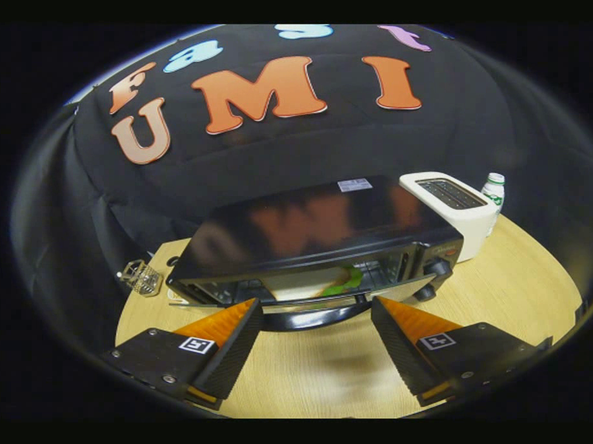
<question>What's the depth of the white toaster at [453, 205] in this frame?</question>
<answer>28.6 cm.</answer>
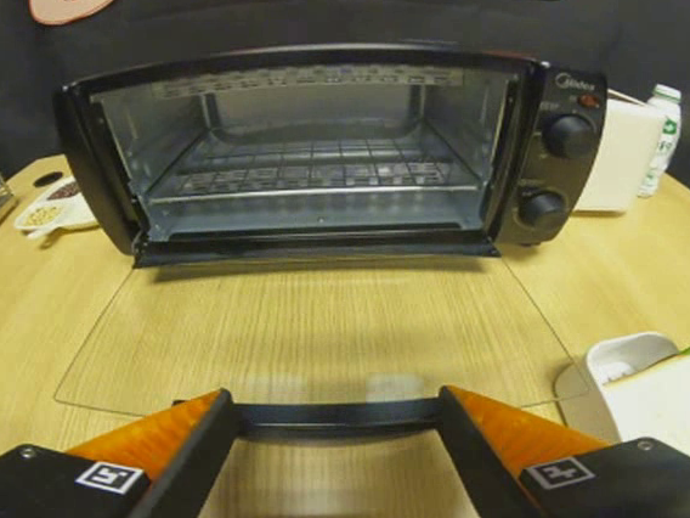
<question>What's the depth of the white box at [625, 155] in this frame?</question>
<answer>30.6 cm.</answer>
